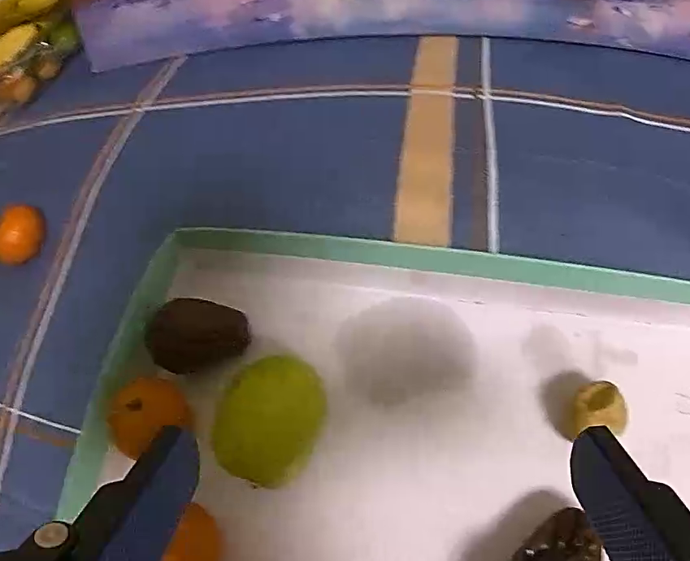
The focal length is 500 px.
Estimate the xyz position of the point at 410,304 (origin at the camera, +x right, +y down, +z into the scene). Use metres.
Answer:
(0.028, 0.010, 0.215)

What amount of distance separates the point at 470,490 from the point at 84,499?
0.513ft

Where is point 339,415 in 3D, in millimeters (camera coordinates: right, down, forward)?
(-3, 54, 195)

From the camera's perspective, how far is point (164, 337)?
0.196m

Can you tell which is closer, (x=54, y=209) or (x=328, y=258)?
(x=328, y=258)

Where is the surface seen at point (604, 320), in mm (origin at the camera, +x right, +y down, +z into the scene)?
(112, 17, 195)

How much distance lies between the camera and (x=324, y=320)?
21.8 centimetres

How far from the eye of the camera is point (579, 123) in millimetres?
255

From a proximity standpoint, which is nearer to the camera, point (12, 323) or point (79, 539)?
point (79, 539)

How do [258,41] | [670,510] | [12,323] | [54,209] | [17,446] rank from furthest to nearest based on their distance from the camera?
1. [258,41]
2. [54,209]
3. [12,323]
4. [17,446]
5. [670,510]

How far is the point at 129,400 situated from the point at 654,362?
8.61 inches

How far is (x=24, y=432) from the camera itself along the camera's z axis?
0.216m

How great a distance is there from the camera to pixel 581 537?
0.134 metres

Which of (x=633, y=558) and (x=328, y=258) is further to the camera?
(x=328, y=258)

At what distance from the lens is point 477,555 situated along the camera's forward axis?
0.158 meters

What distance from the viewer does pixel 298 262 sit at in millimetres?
220

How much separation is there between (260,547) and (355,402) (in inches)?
2.78

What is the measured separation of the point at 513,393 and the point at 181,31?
35.5 centimetres

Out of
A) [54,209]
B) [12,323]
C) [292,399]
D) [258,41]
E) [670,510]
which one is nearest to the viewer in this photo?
[670,510]

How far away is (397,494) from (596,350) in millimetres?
102

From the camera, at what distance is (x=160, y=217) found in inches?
10.54

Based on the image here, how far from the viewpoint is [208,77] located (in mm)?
338

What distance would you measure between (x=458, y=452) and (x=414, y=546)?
0.132ft
